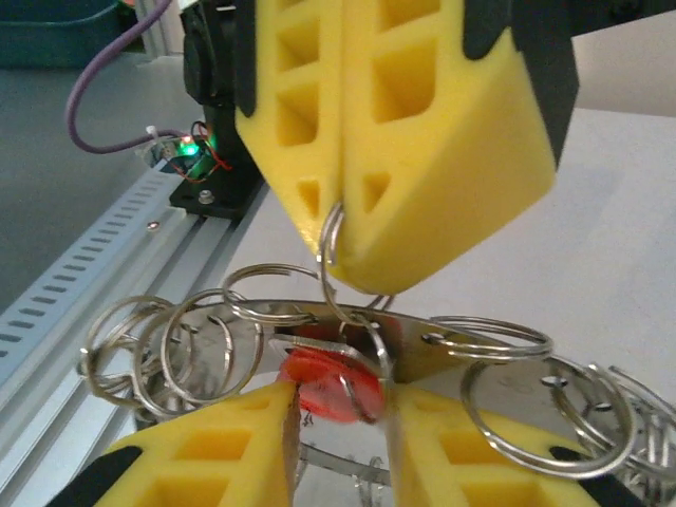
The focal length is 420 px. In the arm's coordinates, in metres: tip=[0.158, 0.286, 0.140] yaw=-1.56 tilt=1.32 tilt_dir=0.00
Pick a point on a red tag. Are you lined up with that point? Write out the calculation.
Red tag: pixel (311, 369)
Where the gripper would land if lowered straight down: (342, 401)
Error right in the image ≈ -0.007 m
Error up in the image ≈ 0.004 m
Image right, in the arm's axes = (cos(yaw), sin(yaw)) = (cos(-1.56), sin(-1.56)) = (0.011, -1.000)
Image up, in the arm's axes = (-sin(yaw), cos(yaw)) = (1.000, 0.011)
Move = error right × image right + error up × image up = -0.007 × (0.011, -1.000) + 0.004 × (1.000, 0.011) = (0.004, 0.007) m
New position = tip + move = (0.158, 0.286) + (0.004, 0.007) = (0.162, 0.293) m
Distance to move = √(0.004² + 0.007²) = 0.008 m
Lined up (within 0.02 m)? 0.008 < 0.02, so yes
